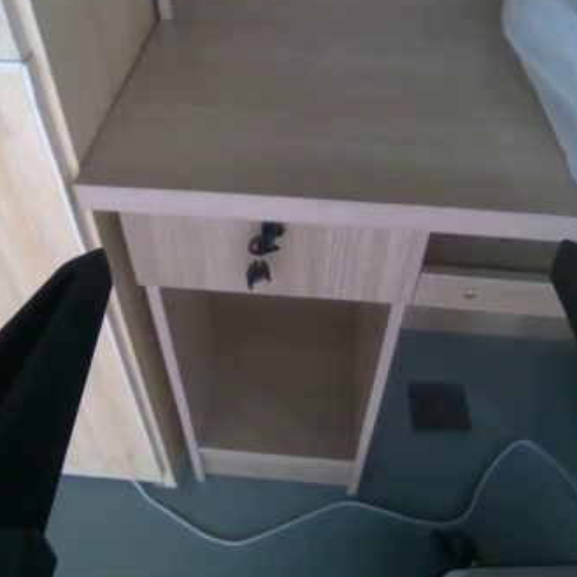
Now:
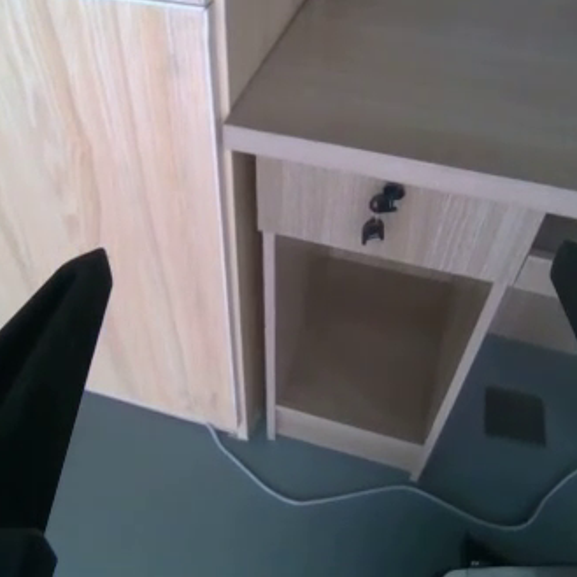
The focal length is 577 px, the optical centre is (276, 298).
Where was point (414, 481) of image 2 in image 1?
[352, 494]
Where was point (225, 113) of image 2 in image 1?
[74, 171]
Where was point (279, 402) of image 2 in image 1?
[202, 444]
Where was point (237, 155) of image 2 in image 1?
[98, 214]
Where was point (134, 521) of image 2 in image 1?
out of view
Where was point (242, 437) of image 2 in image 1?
[170, 485]
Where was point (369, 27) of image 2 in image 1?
[224, 49]
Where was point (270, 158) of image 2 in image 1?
[135, 213]
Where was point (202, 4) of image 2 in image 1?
[18, 59]
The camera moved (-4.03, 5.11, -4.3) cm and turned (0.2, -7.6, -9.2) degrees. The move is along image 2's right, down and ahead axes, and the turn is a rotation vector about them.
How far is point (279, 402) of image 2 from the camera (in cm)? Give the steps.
In image 1: (202, 444)
Lens distortion: small
Corrected for the turn = (202, 444) rotated by (-0.2, 7.6, 9.2) degrees = (256, 437)
Parallax in y = 437 - 402 = 35 px
Pixels from centre = 437 - 298 = 139 px
Depth = (focal length * move down - pixels from centre * move ahead) / parallax = (577 * 5.11 - 139 * (-4.3)) / 35 = (2948.47 - (-597.7)) / 35 = 3546.17 / 35 = 101.3 cm
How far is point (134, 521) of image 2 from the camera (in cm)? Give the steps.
In image 1: out of view, so can't triangulate
Depth: about 101.9 cm
